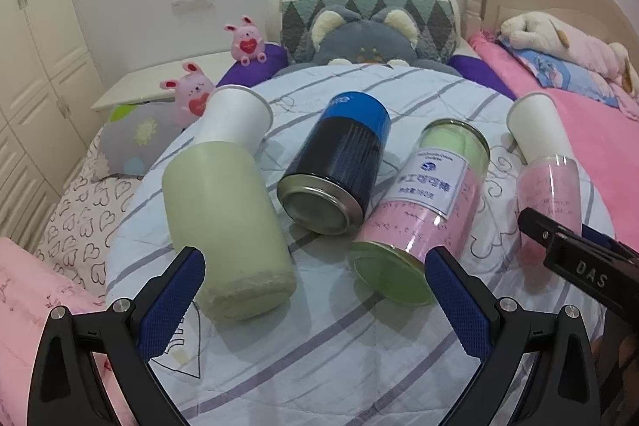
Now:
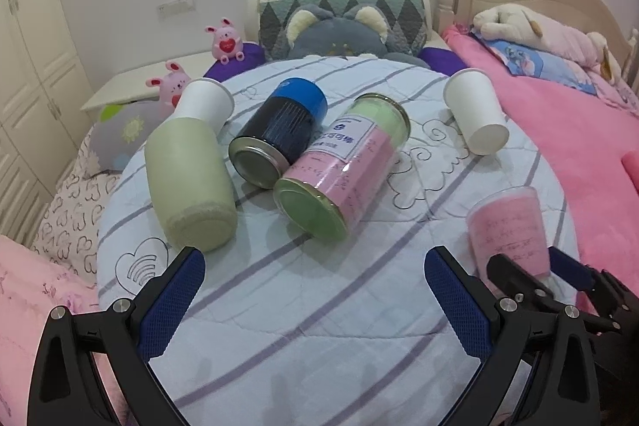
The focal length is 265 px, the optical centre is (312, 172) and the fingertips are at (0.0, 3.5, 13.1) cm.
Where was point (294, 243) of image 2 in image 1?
[364, 307]
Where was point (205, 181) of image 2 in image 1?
[253, 238]
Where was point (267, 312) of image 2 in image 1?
[337, 392]
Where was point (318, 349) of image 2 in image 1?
out of view
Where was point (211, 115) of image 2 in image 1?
[247, 134]
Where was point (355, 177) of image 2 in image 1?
[456, 236]
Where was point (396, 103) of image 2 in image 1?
[479, 134]
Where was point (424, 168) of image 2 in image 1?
[497, 207]
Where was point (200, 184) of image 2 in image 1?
[246, 242]
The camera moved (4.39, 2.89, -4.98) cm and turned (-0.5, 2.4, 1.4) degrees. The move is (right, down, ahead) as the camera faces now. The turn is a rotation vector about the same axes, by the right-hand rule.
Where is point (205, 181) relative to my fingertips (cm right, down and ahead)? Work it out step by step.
Same point in image 1: (253, 238)
Lens distortion: small
Corrected for the turn = (253, 238) rotated by (0.5, -2.4, -1.4) degrees = (243, 238)
Shift in y = 238 - 181 = 57 px
Pixels from centre = 238 - 172 = 66 px
Depth = (focal length × move down - pixels from centre × move ahead) / shift = (265 × 2.89 - 66 × (-4.98)) / 57 = (765.85 - (-328.68)) / 57 = 1094.53 / 57 = 19.2 cm
Right of the camera ≈ -8.2 cm
Down from the camera ≈ 0.7 cm
From the fingertips = (right, down, depth) - fingertips = (-8.2, 0.7, 19.2) - (0.0, 3.5, 13.1) = (-8.2, -2.8, 6.1) cm
Between the fingers? no
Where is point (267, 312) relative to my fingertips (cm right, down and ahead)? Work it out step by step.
Same point in image 1: (337, 392)
Lens distortion: too large to triangulate
Estimated depth ≈ 16.6 cm
Right of the camera ≈ -3.1 cm
Down from the camera ≈ 9.8 cm
From the fingertips = (right, down, depth) - fingertips = (-3.1, 9.8, 16.6) - (0.0, 3.5, 13.1) = (-3.1, 6.3, 3.5) cm
Between the fingers? no
